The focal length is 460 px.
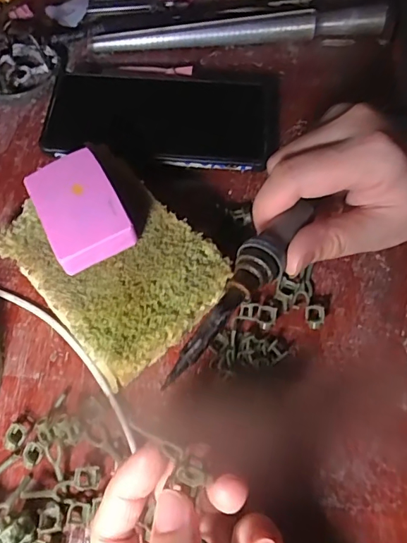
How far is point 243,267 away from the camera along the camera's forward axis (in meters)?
0.21

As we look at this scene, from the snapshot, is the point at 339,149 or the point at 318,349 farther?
the point at 318,349

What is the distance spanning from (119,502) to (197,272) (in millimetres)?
115

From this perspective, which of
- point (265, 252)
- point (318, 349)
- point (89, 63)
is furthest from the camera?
point (89, 63)

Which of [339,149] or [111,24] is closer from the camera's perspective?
[339,149]

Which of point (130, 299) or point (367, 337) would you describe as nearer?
point (130, 299)

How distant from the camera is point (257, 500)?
25.0 cm

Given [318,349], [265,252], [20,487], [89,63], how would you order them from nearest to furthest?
[265,252] < [20,487] < [318,349] < [89,63]

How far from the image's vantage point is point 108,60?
1.248 feet

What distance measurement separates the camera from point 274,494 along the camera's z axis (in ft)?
0.82

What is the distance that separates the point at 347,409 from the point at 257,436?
0.167 ft

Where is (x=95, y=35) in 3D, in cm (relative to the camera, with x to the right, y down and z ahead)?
(-9.2, -20.3, 36.7)

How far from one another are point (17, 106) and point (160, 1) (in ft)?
0.55

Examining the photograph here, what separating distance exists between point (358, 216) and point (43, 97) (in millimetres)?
263

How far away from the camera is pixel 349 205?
25.3 cm

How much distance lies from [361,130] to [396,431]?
158 mm

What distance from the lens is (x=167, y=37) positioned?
0.37 m

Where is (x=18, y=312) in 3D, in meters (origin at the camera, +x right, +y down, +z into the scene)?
(-0.117, 0.025, 0.281)

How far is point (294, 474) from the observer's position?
0.25 meters

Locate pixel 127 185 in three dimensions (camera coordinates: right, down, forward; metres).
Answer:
(-0.049, -0.055, 0.282)

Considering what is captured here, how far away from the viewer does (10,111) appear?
0.35 m

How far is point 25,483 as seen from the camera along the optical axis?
9.54 inches

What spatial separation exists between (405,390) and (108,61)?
33.4cm
